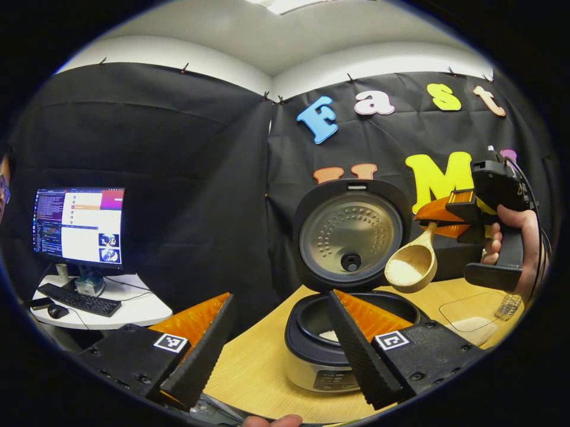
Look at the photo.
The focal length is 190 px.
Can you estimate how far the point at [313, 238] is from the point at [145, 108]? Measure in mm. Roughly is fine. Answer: about 923mm
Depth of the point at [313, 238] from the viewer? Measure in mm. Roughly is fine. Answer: about 341mm
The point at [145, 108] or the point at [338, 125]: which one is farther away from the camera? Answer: the point at [338, 125]
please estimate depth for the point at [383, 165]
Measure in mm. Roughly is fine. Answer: about 761mm
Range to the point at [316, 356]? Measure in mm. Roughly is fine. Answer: about 146mm
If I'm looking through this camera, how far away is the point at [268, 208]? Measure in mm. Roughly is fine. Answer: about 1071mm
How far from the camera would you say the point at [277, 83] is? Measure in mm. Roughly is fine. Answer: about 1711mm
